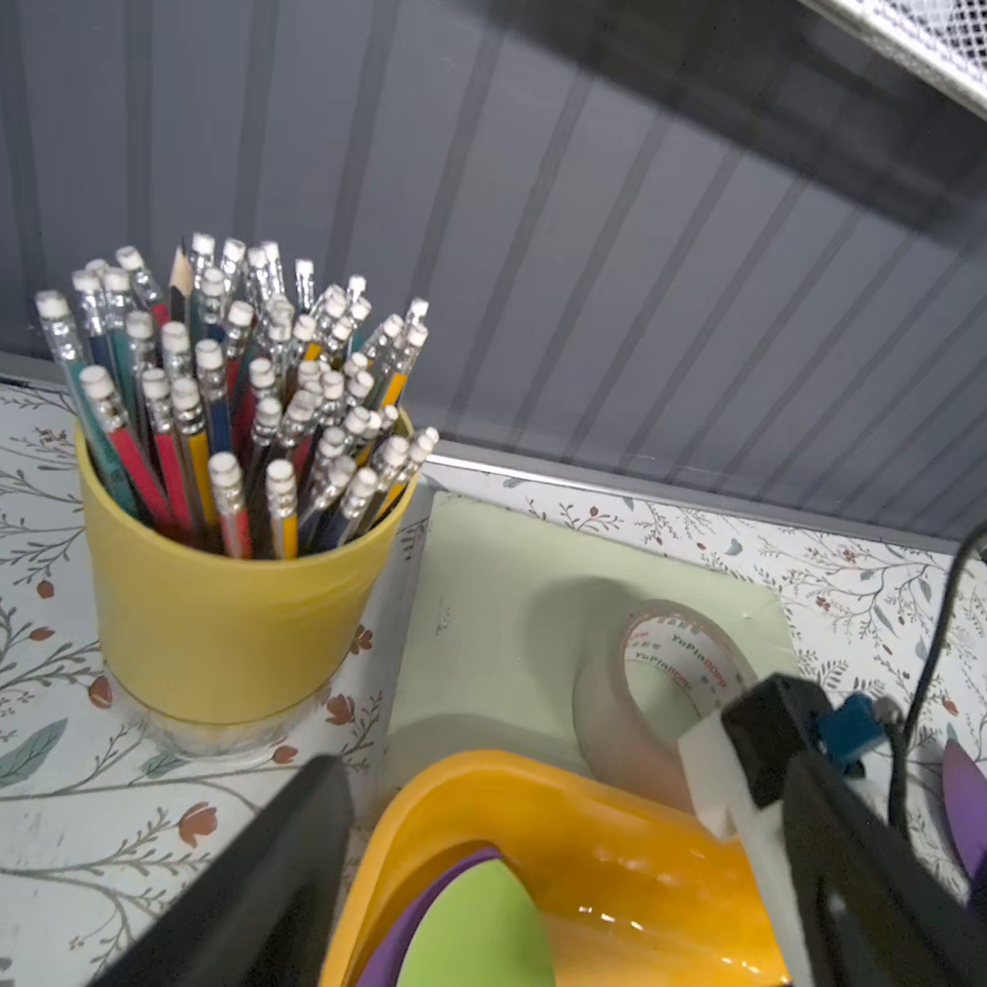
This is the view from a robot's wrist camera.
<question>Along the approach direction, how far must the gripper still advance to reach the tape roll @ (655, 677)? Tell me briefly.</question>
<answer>Around 8.3in to go.</answer>
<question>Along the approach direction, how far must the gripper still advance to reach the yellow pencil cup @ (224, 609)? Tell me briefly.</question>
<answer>Around 3.8in to go.</answer>
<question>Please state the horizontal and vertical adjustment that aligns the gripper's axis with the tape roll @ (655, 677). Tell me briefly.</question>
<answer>The gripper should go 2.2in right and 8.1in down.</answer>
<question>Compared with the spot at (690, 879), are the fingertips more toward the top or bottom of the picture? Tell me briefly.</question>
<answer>The fingertips are nearer the top of the picture than the spot at (690, 879).</answer>
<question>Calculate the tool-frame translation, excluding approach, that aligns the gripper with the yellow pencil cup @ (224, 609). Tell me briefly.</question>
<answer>Go 4.4in left and 2.1in down.</answer>
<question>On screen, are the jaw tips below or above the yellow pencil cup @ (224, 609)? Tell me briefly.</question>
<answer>The jaw tips appear below the yellow pencil cup @ (224, 609) in the photo.</answer>
